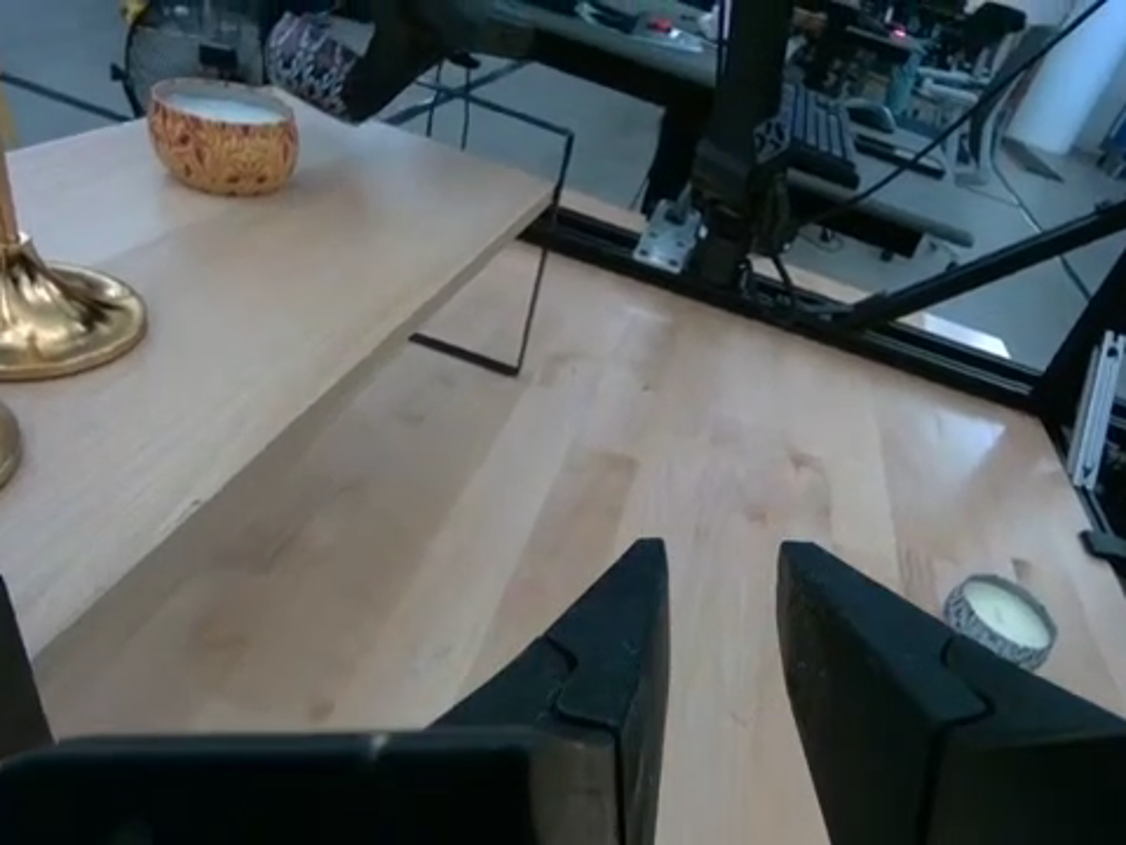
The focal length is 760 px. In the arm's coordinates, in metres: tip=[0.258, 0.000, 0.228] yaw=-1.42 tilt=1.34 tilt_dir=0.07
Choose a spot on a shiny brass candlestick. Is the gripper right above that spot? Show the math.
Shiny brass candlestick: pixel (17, 318)
Spot straight below the gripper: below the image
Offset right in the image: about -0.188 m
Offset up in the image: about 0.130 m
Image right, in the arm's axes = (cos(yaw), sin(yaw)) = (cos(-1.42), sin(-1.42)) = (0.150, -0.989)
Image up, in the arm's axes = (-sin(yaw), cos(yaw)) = (0.989, 0.150)
Move = offset right * image right + offset up * image up = -0.188 * (0.150, -0.989) + 0.130 * (0.989, 0.150) = (0.100, 0.205) m
Goal = tip + move = (0.258, 0.000) + (0.100, 0.205) = (0.358, 0.205) m
Distance to move = sqrt(0.100^2 + 0.205^2) = 0.228 m
Lined up (within 0.02 m)? 0.228 >= 0.02, so no
